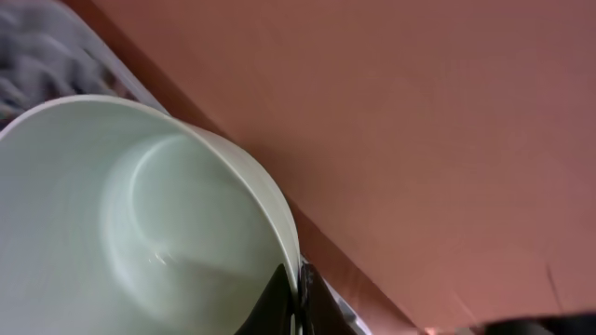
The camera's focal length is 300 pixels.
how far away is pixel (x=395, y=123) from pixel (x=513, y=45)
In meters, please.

0.124

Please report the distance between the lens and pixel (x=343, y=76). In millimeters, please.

330

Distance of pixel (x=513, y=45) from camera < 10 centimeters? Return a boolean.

False

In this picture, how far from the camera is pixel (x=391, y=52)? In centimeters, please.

29.9

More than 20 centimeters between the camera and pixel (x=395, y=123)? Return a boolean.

True

